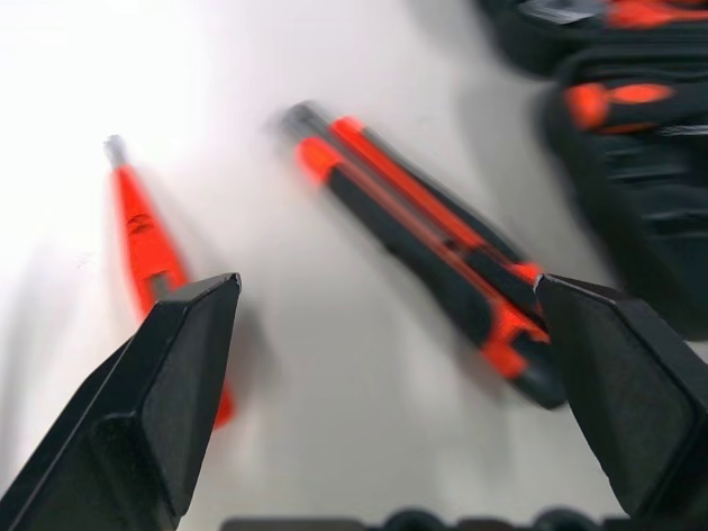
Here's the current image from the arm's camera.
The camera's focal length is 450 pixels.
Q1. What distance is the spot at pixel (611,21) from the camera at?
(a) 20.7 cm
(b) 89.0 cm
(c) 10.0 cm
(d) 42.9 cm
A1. (a)

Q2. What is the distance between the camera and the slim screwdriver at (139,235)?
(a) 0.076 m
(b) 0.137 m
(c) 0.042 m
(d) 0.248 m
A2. (b)

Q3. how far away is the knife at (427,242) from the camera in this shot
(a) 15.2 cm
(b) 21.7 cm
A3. (a)

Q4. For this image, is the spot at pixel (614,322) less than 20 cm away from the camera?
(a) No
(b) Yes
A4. (b)

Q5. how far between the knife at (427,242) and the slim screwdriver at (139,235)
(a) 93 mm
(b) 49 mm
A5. (a)

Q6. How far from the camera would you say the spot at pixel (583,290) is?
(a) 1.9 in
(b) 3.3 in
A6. (b)

